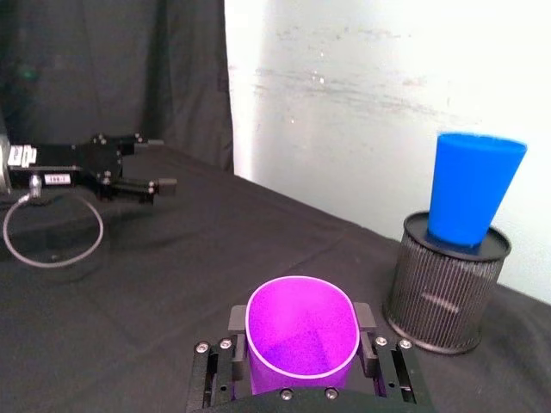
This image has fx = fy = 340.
longest extent of the blue cup at (x=475, y=167): 9.3cm
farther of the blue cup at (x=475, y=167) and the purple cup at (x=301, y=323): the blue cup
